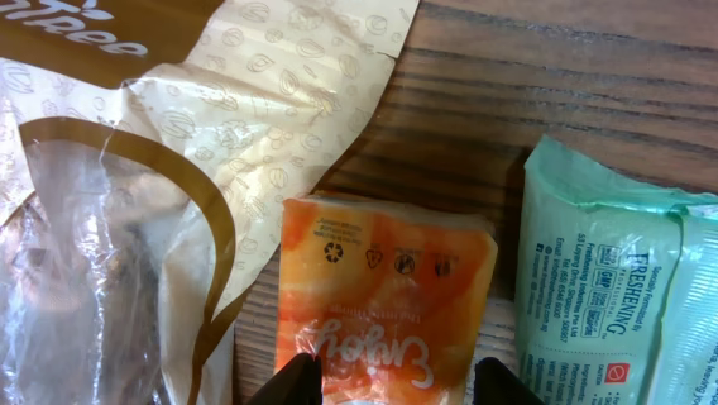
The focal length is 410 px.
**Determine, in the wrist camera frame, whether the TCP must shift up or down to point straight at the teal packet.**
up

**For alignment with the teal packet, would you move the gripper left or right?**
right

